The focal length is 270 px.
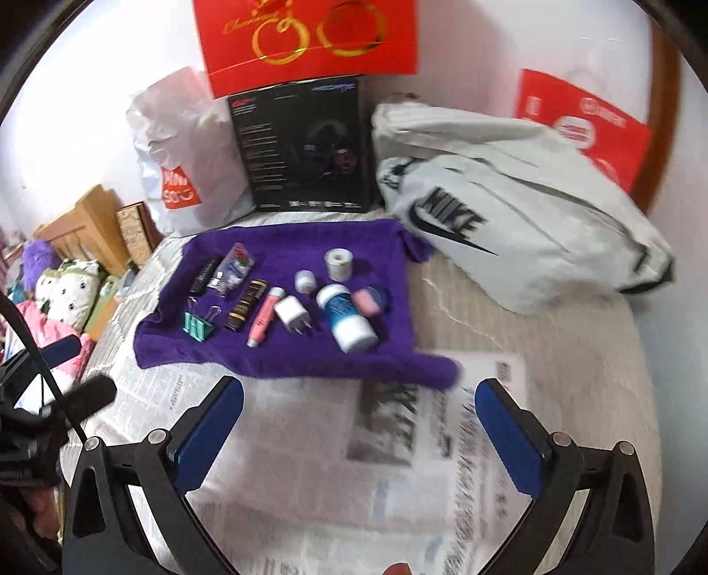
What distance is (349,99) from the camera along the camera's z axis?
0.293 metres

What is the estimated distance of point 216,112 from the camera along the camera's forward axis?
32.3 cm

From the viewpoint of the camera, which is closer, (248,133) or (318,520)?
(318,520)

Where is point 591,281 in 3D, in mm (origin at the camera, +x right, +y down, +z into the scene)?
(241, -19, 207)

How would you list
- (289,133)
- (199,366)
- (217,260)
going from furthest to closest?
(217,260) → (289,133) → (199,366)

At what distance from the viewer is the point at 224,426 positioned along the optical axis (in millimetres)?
86

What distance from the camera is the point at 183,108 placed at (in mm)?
266

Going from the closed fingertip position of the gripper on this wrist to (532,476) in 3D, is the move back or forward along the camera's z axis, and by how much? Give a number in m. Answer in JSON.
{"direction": "back", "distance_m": 0.073}

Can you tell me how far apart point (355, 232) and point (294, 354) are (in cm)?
19.8

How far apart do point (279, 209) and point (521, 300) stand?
1.374 feet

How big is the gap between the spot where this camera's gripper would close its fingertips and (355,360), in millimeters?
113

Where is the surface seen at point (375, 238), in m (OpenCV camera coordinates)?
(0.021, -0.086, 0.367)

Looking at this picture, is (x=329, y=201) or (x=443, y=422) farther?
(x=329, y=201)

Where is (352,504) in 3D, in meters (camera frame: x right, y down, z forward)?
(-0.006, 0.175, 0.187)

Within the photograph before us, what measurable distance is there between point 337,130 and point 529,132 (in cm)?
25.6

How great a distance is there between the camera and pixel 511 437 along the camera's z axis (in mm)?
73

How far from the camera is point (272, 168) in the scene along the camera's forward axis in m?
0.397

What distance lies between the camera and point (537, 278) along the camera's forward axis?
241 millimetres

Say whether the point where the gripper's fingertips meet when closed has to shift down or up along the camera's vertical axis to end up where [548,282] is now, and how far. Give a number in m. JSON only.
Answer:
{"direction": "up", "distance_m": 0.055}

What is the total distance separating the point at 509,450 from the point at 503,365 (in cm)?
20.2

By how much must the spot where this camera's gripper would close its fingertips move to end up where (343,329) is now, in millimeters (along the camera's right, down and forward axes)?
(-18, -8, 132)

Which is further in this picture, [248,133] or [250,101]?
[248,133]

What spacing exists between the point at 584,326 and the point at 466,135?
0.295m

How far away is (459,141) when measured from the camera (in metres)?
0.280

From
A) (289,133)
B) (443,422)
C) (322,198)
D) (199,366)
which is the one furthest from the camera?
(322,198)

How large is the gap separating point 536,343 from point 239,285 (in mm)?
392

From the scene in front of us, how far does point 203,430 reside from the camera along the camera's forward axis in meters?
0.072
